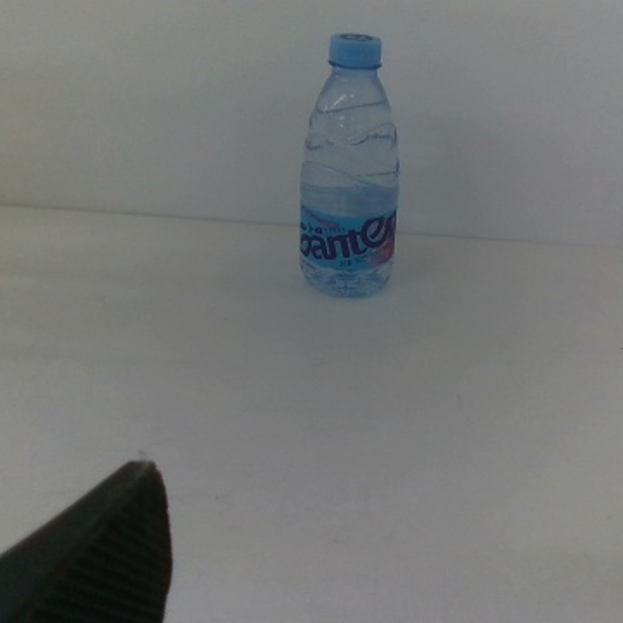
Would the hand remain short of the bottle at (350, 165) following a 0.55m forward move along its axis? Yes or no?
no
Sideways move to line up with the bottle at (350, 165), please. Answer in m. Tell me briefly.
Maybe 0.017m to the left.
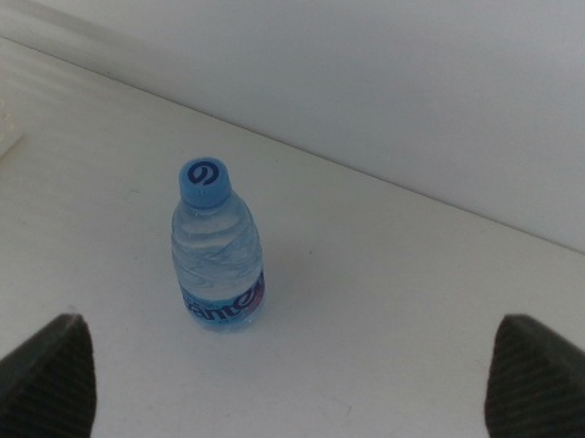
Would the hand remain short of the bottle at (215, 232) following a 0.7m forward move along its axis? Yes or no?
no
Sideways move to line up with the bottle at (215, 232), please. Answer in m. Tell me briefly.
Maybe 0.032m to the left.
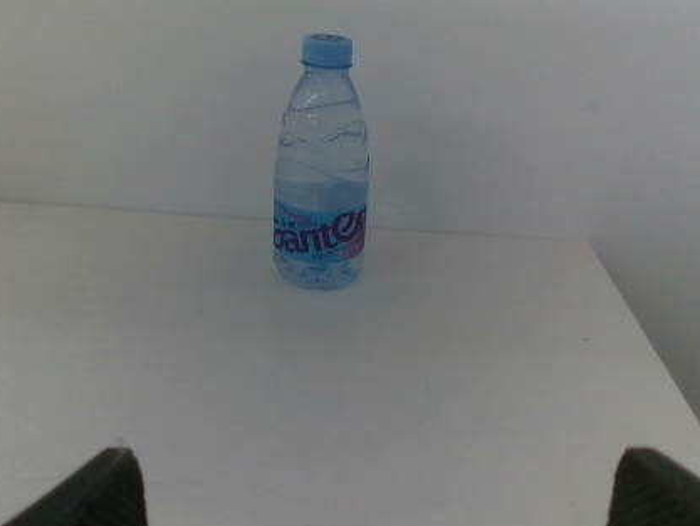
Would the hand remain short of the bottle at (321, 167) following a 0.7m forward move along its axis? Yes or no?
no
Sideways move to line up with the bottle at (321, 167), please. Answer in m. Tell me briefly.
Maybe 0.017m to the left.
